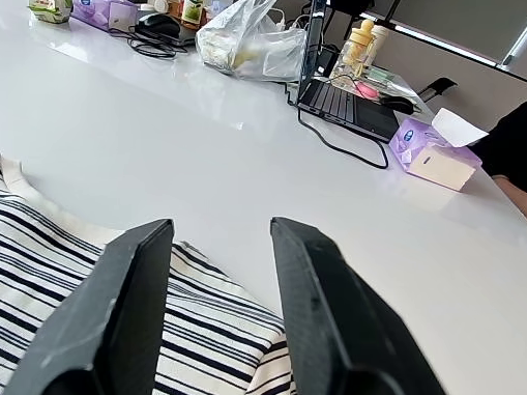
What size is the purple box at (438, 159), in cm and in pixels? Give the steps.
True span: about 13.9 cm
Opposite edges: (395, 135), (468, 177)
Span in pixels = sqrt((468 - 395)^2 + (177 - 135)^2) = 84 px
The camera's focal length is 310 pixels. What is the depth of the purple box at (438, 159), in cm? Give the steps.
Depth = focal length * true span / span in pixels = 310 * 13.9 / 84 = 51.3 cm
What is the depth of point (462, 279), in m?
0.326
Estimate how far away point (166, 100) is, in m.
0.471
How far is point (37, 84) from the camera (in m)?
0.388
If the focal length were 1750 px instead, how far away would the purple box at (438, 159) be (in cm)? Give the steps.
Depth = focal length * true span / span in pixels = 1750 * 13.9 / 84 = 289.6 cm
